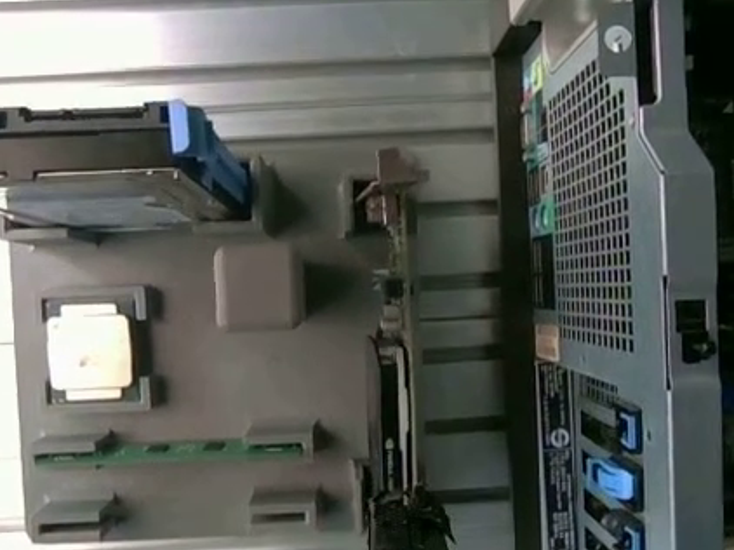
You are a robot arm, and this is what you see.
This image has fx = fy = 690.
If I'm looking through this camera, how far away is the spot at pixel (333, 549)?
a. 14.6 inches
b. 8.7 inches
a. 14.6 inches
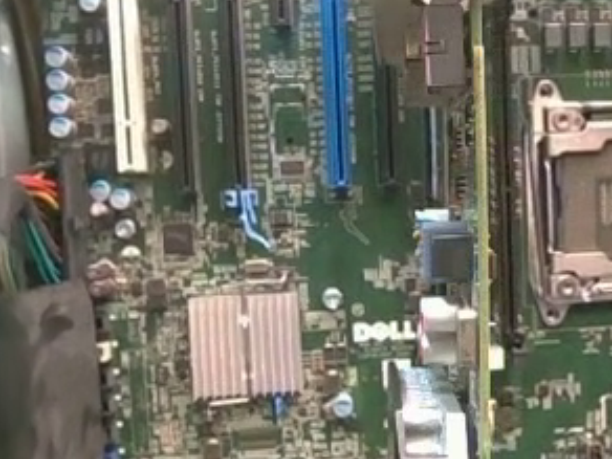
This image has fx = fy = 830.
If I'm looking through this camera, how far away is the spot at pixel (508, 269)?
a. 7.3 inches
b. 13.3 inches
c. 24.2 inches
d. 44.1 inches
b. 13.3 inches
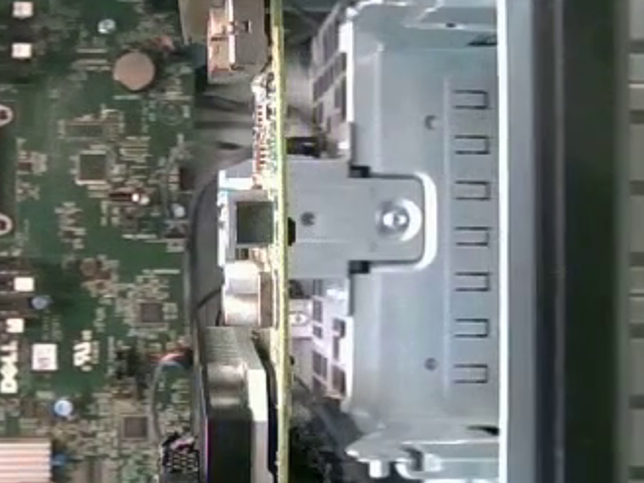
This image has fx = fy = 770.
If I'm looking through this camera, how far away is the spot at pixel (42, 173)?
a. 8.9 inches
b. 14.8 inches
b. 14.8 inches
